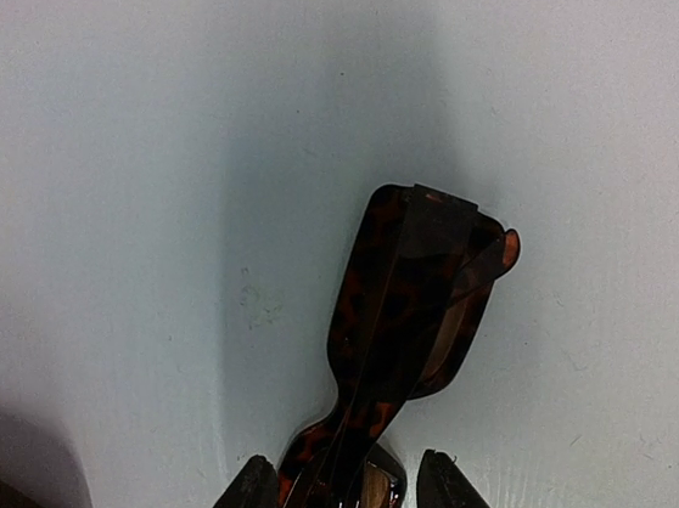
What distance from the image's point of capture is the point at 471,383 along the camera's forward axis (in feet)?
0.416

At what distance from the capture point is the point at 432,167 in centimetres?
13.3

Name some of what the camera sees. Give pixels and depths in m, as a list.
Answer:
- folded sunglasses (404, 338): 0.108 m

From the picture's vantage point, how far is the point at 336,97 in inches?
5.49

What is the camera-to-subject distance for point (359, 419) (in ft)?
0.352

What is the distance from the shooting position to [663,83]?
4.80 inches

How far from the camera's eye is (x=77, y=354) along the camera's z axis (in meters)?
0.149

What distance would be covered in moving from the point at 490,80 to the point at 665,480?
16.8 cm

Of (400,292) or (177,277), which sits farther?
(177,277)

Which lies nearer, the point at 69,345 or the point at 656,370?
the point at 656,370

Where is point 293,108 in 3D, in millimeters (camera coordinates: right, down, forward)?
(-16, -51, 141)

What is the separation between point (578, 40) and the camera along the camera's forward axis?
128 millimetres

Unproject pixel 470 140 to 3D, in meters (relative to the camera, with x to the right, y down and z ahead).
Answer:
(0.044, -0.038, 0.132)

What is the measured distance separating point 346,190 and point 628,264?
102 mm

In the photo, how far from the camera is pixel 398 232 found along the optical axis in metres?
0.114

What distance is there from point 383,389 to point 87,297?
0.407ft

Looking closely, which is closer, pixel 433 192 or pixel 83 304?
pixel 433 192

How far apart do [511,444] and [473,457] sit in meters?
0.014
